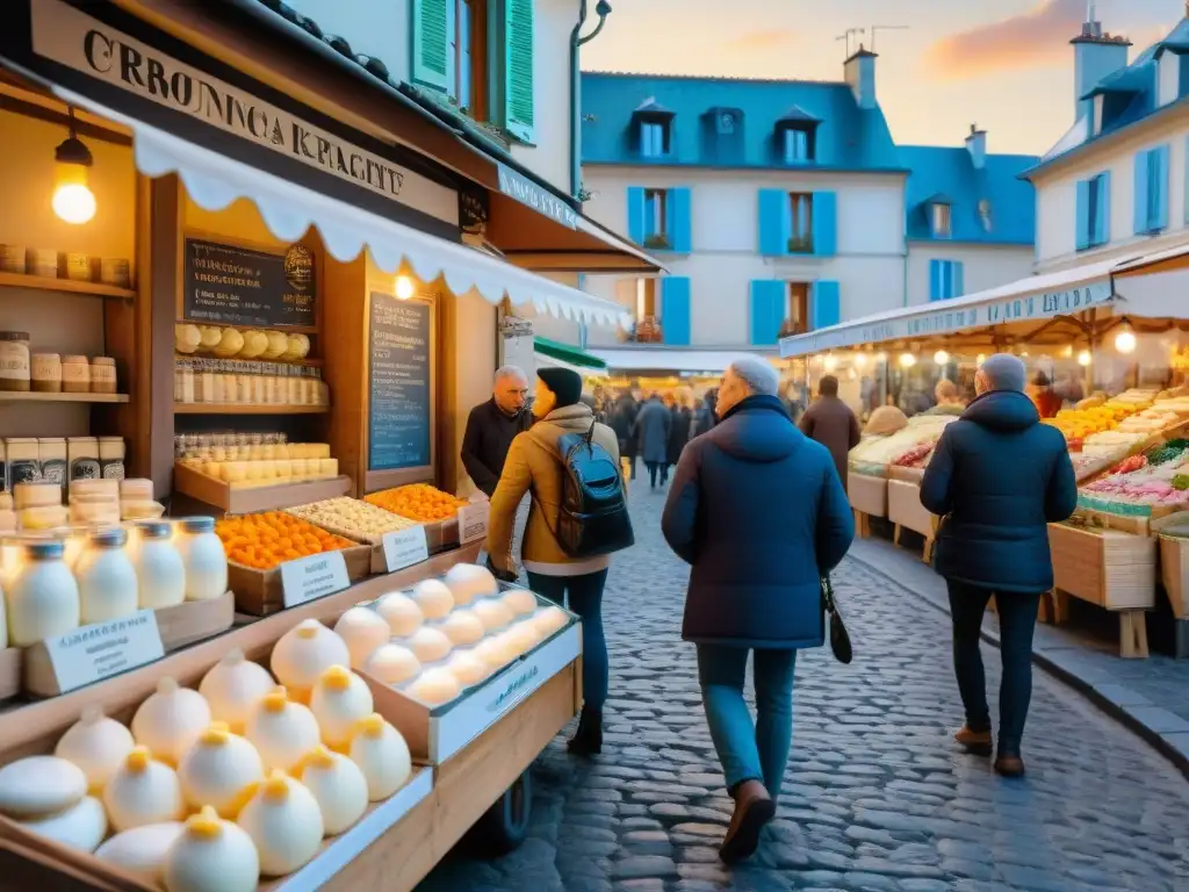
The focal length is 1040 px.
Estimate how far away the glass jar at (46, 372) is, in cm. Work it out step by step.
Edge pixels: (46, 352), (46, 392)
Real size: about 17.8 cm
Apparent size = 392 - 352 = 40 px
Distance = focal length * real size / apparent size = 1040 * 17.8 / 40 = 462.8 cm
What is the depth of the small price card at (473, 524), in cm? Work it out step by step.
Edge pixels: (485, 496), (462, 546)
Real size: about 30.0 cm
Apparent size = sqrt((485 - 462)^2 + (546 - 496)^2) = 55 px
Distance = focal length * real size / apparent size = 1040 * 30.0 / 55 = 567.3 cm
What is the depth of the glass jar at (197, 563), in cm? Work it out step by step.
Edge pixels: (194, 516), (209, 599)
Real size: about 28.1 cm
Apparent size = sqrt((209 - 194)^2 + (599 - 516)^2) = 84 px
Distance = focal length * real size / apparent size = 1040 * 28.1 / 84 = 347.9 cm
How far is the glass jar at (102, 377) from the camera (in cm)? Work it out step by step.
Edge pixels: (103, 356), (103, 393)
Real size: about 17.6 cm
Apparent size = 393 - 356 = 37 px
Distance = focal length * real size / apparent size = 1040 * 17.6 / 37 = 494.7 cm
